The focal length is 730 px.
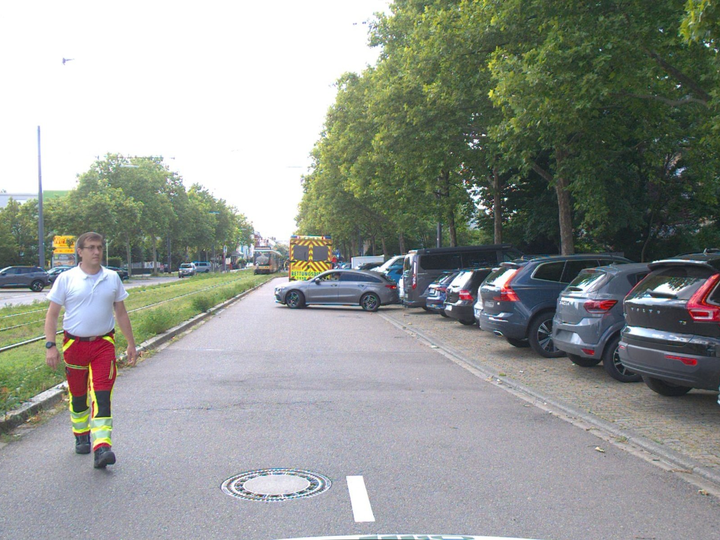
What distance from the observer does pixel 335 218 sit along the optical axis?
6776cm

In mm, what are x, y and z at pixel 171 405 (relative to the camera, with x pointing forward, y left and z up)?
(8080, 2082, -1427)

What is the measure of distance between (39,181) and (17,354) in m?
45.2

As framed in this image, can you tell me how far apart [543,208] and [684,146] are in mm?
8545

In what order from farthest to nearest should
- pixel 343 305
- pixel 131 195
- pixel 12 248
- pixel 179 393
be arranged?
1. pixel 131 195
2. pixel 12 248
3. pixel 343 305
4. pixel 179 393

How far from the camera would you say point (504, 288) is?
12.4 metres

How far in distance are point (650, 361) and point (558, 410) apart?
1.11 meters

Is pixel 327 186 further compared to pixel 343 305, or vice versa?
pixel 327 186

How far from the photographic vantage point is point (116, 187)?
258ft

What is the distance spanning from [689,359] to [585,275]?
11.9 ft

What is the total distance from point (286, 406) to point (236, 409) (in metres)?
0.55

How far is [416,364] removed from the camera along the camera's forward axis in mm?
11813

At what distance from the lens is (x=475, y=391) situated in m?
9.29

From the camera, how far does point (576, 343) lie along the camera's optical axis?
32.4 ft

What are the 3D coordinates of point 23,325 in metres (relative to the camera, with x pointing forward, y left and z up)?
(18.86, 8.63, -1.35)

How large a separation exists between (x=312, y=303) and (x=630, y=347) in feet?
61.8

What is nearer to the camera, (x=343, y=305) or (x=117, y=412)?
(x=117, y=412)

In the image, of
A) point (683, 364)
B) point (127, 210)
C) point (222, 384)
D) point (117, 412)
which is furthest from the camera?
point (127, 210)

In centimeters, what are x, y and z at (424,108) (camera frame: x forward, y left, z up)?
(2452, -220, 521)

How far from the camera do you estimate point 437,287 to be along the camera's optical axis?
20.9 metres

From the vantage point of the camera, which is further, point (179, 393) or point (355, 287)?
point (355, 287)

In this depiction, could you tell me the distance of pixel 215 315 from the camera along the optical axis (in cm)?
2182

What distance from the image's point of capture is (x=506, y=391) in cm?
929
